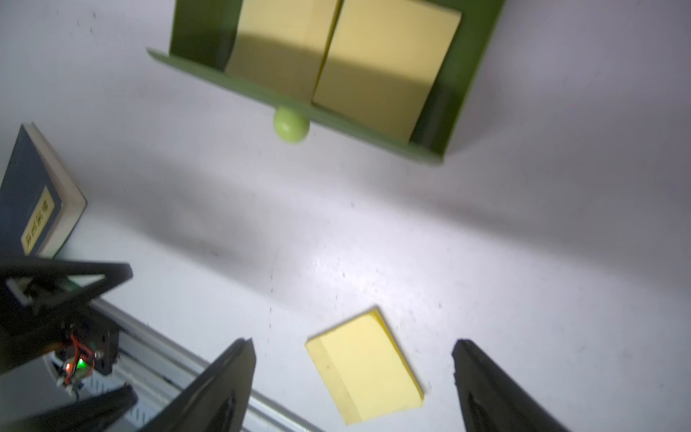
Tell me whether the yellow sticky note at (x=373, y=386) sits left of the fingers.
[1] No
[2] Yes

[1] No

